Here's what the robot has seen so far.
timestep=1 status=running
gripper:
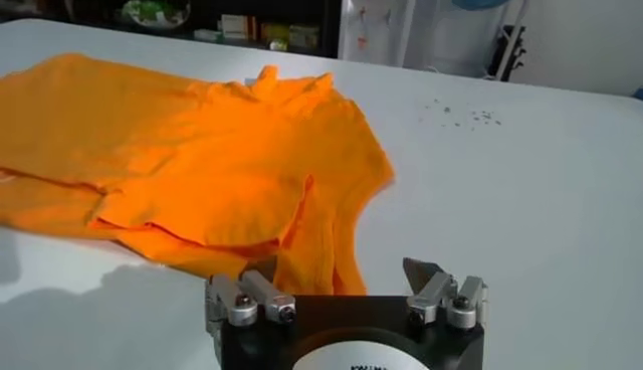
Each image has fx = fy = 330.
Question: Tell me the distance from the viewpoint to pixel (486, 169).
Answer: 0.378 metres.

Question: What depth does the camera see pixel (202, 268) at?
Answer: 0.252 metres.

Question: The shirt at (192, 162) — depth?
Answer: 0.350 metres.

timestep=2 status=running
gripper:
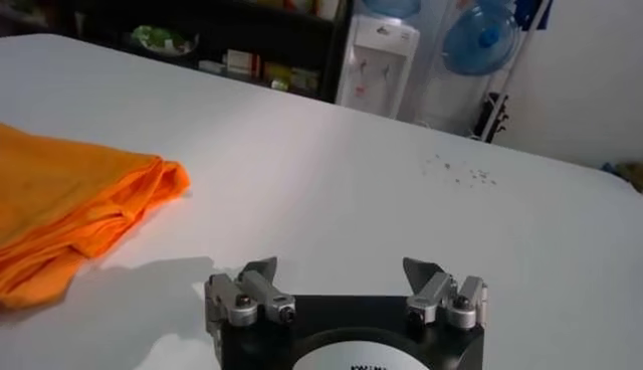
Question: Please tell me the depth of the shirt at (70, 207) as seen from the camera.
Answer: 0.252 metres.

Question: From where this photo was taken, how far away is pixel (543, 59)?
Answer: 1.651 metres.

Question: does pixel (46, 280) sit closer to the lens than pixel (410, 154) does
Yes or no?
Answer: Yes.

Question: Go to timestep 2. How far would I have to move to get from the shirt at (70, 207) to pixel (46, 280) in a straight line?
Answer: 0.053 metres.

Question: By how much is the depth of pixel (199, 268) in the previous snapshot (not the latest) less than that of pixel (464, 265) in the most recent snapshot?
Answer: 0.083 metres.

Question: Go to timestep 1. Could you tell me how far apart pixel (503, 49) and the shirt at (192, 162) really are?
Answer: 1.667 metres.

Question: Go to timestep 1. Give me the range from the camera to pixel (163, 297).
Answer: 0.232 metres.

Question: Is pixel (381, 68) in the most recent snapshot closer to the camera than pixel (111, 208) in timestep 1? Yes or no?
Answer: No.

